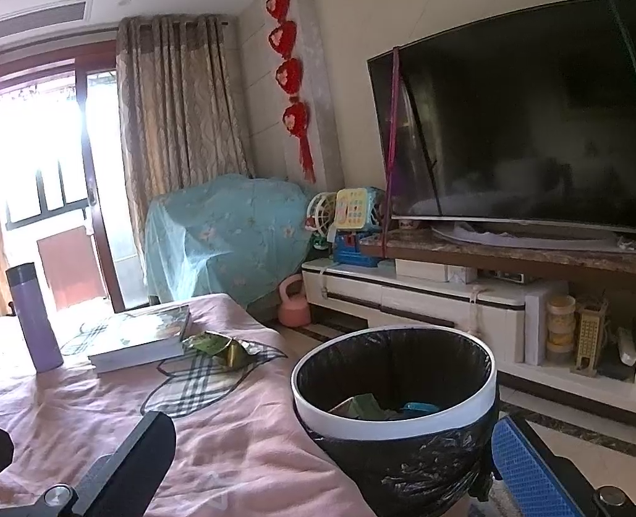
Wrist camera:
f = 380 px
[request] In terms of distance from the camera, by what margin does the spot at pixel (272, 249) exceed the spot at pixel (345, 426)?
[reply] ~163.3 centimetres
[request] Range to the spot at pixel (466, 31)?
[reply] ~111.2 centimetres
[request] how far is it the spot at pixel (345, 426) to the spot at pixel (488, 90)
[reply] ~124.3 centimetres
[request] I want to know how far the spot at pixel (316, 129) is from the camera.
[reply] ~202.9 centimetres
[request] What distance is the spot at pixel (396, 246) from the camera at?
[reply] ~138.0 centimetres
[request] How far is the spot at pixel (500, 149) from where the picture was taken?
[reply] ~115.8 centimetres
